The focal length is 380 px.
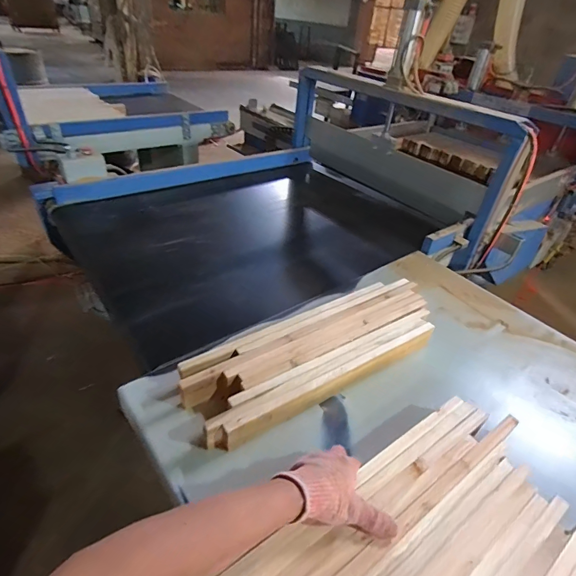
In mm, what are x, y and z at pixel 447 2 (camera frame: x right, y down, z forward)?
(879, -1575, 2076)

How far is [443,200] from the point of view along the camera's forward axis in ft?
5.079

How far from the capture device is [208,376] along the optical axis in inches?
25.59

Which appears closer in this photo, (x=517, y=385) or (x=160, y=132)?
(x=517, y=385)

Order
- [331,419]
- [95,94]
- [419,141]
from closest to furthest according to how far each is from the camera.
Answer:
1. [331,419]
2. [419,141]
3. [95,94]

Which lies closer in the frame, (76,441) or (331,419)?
(331,419)

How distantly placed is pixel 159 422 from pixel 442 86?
2185mm

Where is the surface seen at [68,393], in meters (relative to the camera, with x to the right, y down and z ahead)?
(-0.958, 0.459, 1.640)

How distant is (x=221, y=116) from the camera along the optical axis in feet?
7.023

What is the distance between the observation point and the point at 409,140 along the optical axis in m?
1.993

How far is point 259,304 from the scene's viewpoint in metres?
1.016

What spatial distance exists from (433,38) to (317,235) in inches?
70.80

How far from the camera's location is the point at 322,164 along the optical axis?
1.786 metres

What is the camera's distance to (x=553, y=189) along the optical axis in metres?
1.643

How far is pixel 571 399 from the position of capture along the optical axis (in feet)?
2.463

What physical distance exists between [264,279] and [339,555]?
69.3 cm

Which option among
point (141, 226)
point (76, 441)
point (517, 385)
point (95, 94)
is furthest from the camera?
point (95, 94)

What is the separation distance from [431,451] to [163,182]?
1.241 m

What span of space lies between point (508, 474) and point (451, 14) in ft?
7.992

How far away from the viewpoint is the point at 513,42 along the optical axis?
2.151m

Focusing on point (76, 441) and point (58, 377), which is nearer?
point (76, 441)

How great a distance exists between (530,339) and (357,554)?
2.166ft

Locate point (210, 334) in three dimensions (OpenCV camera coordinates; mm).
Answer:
(-200, 120, 975)
